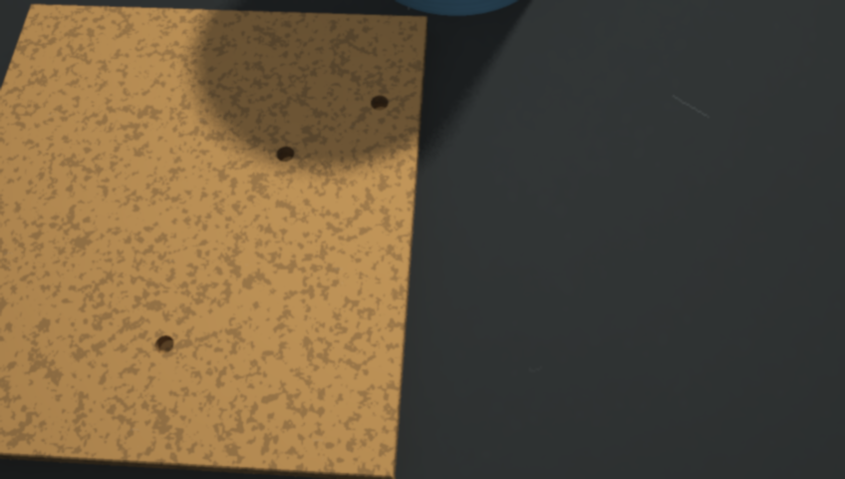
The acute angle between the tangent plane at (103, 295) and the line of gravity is 90 degrees.
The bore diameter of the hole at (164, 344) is 0.6 cm.
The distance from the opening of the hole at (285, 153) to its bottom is 0.7 cm.
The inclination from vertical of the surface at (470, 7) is 3 degrees.
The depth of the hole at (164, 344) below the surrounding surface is 0.5 cm.
